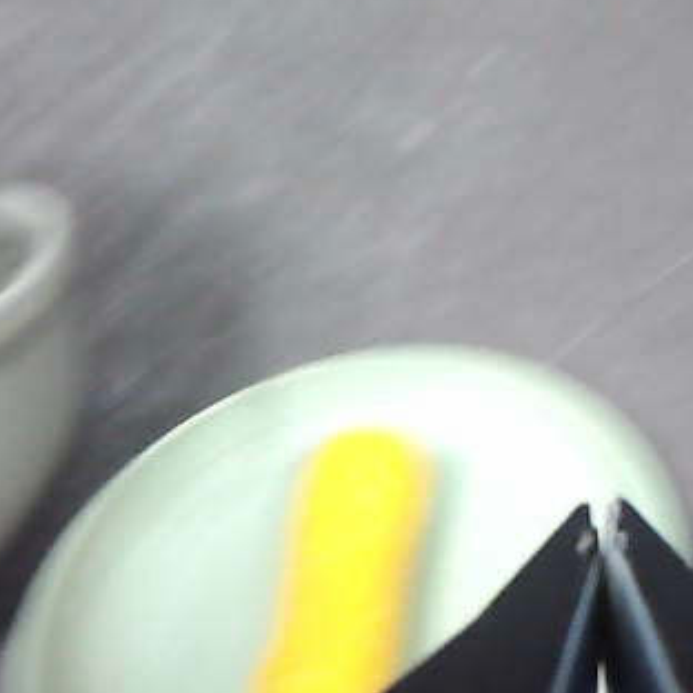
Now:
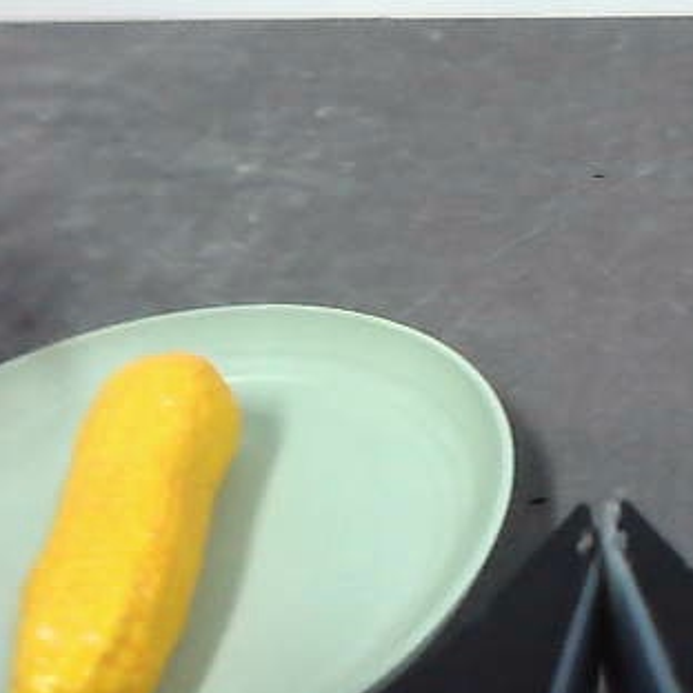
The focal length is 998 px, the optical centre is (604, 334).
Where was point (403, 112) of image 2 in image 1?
[564, 70]
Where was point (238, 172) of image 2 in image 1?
[408, 138]
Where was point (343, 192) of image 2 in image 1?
[507, 177]
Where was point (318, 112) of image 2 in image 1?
[481, 62]
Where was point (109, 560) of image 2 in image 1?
[339, 663]
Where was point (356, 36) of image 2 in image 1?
out of view
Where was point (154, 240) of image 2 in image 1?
[333, 222]
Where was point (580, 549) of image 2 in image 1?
on the gripper
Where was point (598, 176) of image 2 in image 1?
out of view
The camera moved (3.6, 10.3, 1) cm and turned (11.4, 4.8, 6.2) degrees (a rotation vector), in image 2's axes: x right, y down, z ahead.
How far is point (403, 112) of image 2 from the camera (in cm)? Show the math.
Match in image 1: (564, 70)
Lens distortion: small
Corrected for the turn = (564, 70) rotated by (-11.4, -4.8, -6.2) degrees = (465, 283)
Parallax in y = 283 - 112 = 171 px
Pixels from centre = 283 - 334 = -51 px
Depth = (focal length × move down - pixels from centre × move ahead) / parallax = (998 × 10.3 - (-51) × 1) / 171 = (10279.4 - (-51)) / 171 = 10330.4 / 171 = 60.4 cm
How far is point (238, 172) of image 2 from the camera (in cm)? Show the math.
Match in image 1: (408, 138)
Lens distortion: small
Corrected for the turn = (408, 138) rotated by (-11.4, -4.8, -6.2) degrees = (314, 364)
Parallax in y = 364 - 172 = 192 px
Pixels from centre = 364 - 334 = 30 px
Depth = (focal length × move down - pixels from centre × move ahead) / parallax = (998 × 10.3 - 30 × 1) / 192 = (10279.4 - 30) / 192 = 10249.4 / 192 = 53.4 cm
